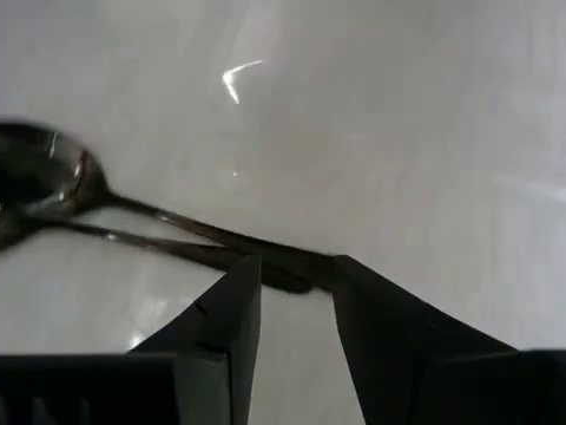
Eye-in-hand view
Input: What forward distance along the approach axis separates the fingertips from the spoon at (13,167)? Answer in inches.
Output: 2.0
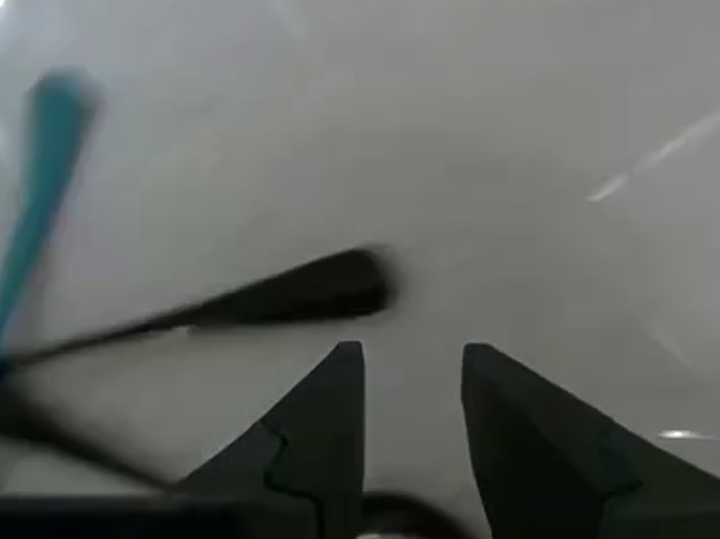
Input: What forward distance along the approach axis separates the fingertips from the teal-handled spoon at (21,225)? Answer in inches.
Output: 3.1
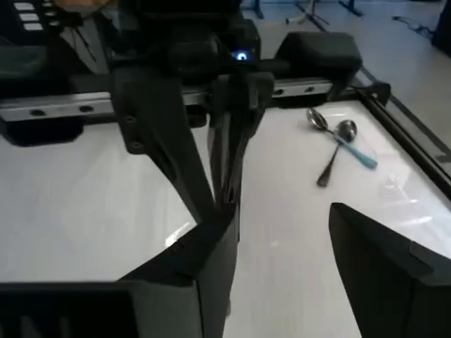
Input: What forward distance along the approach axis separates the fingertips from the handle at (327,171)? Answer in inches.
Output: 14.2
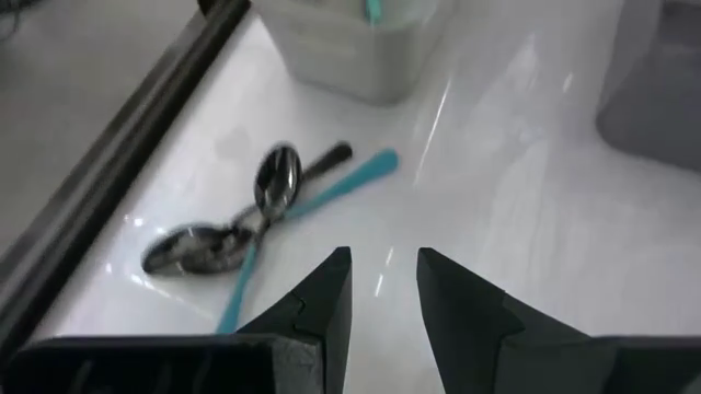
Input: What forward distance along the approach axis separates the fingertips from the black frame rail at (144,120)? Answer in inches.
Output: 8.4
